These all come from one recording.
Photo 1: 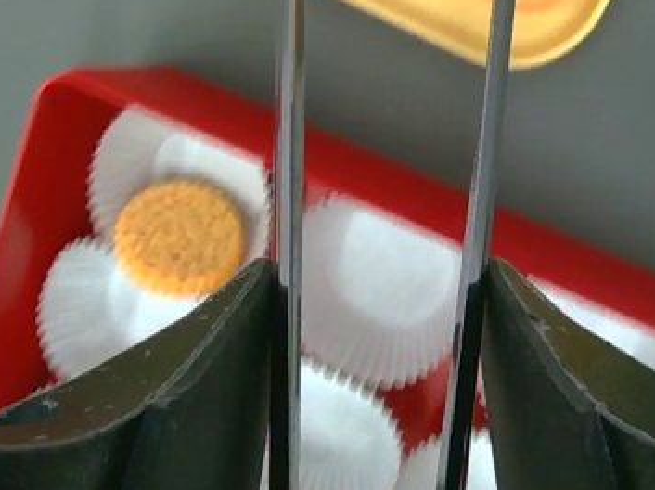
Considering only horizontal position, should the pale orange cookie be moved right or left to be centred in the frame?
right
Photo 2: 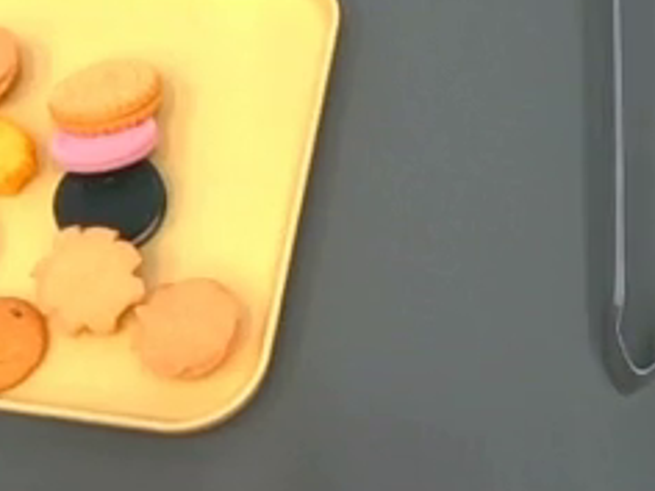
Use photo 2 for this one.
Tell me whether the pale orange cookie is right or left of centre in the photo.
left
